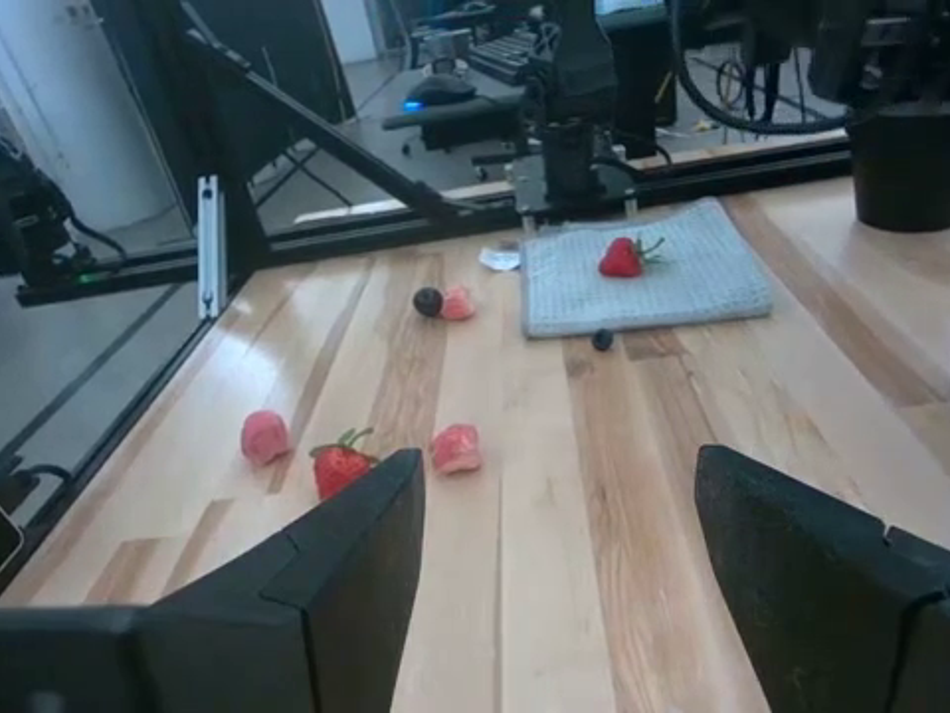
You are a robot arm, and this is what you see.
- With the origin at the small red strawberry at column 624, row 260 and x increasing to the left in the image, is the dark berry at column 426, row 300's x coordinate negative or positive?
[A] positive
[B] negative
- A
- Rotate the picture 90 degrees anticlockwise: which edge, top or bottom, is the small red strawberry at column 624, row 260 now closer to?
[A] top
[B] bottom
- A
